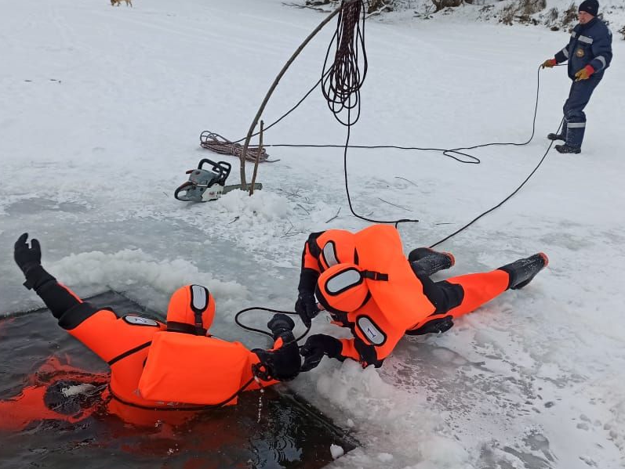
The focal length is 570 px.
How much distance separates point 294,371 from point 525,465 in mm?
1020

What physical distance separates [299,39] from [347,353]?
11.6m

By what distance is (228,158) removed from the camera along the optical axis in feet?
19.7

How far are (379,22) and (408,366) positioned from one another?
17.0 m

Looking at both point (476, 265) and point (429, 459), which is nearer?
point (429, 459)

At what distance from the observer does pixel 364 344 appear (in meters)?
2.62

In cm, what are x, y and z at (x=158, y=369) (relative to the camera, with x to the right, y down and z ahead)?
(-59, 52, 217)

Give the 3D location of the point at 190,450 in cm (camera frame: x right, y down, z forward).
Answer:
(-48, 85, 219)

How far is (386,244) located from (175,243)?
1957mm

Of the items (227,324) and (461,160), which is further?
(461,160)

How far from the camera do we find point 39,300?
3.10 metres

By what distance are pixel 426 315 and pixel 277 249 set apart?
174cm

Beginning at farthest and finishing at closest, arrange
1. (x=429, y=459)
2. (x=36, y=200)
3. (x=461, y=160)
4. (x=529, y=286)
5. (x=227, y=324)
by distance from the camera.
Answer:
(x=461, y=160) > (x=36, y=200) > (x=529, y=286) > (x=227, y=324) > (x=429, y=459)

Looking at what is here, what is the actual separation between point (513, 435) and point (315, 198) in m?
3.00

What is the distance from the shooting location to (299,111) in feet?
26.3

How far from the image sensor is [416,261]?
3.76 meters

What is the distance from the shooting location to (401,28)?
54.7ft

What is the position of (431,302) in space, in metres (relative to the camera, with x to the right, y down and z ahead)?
(0.59, 0.34, 2.84)

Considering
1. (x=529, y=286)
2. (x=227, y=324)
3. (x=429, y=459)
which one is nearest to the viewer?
(x=429, y=459)

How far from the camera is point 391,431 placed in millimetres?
2390

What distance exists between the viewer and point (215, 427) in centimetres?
232

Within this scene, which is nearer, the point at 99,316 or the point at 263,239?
the point at 99,316

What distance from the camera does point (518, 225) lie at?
15.7 feet
